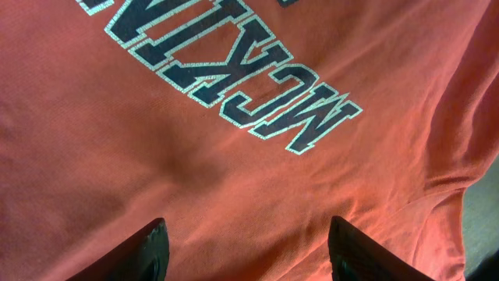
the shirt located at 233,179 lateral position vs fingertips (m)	left: 0.007
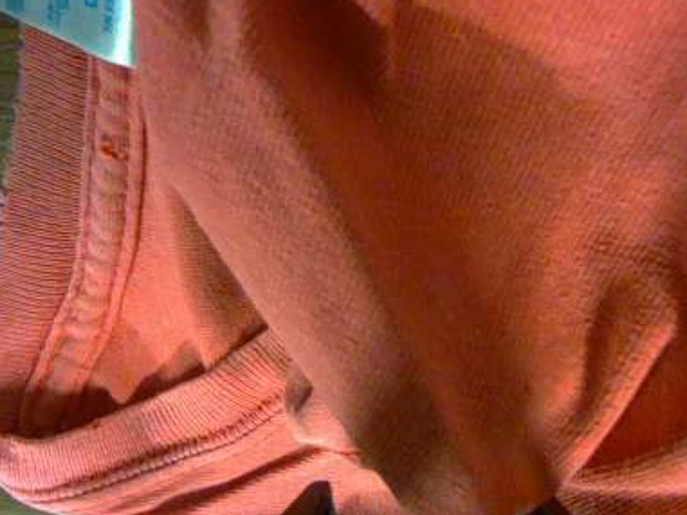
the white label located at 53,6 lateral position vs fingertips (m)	left: 0.056
